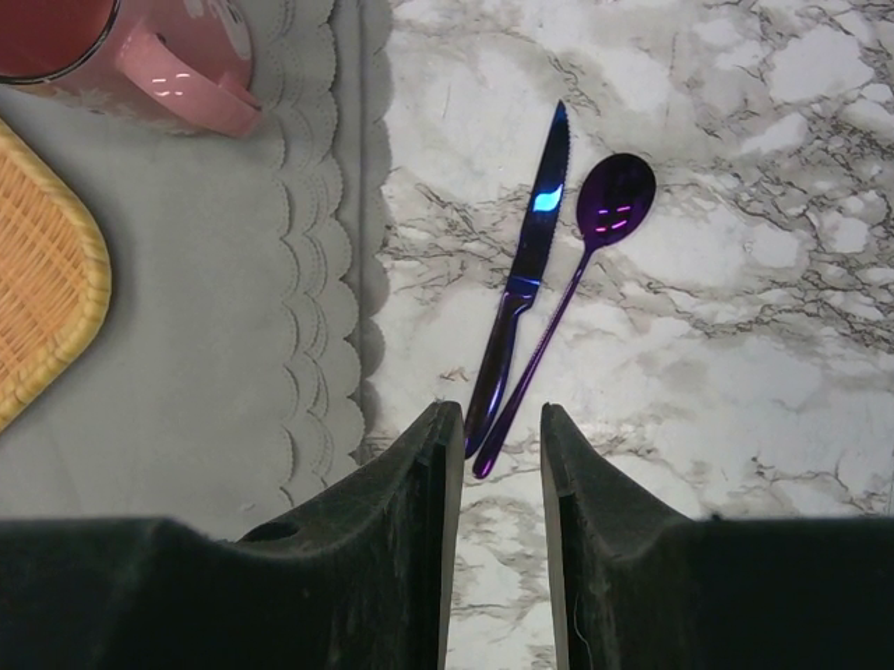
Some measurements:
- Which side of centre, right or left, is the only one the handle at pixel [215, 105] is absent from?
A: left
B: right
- B
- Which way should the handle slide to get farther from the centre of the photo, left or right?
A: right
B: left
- B
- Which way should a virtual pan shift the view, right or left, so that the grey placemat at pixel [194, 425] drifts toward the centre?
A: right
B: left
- B
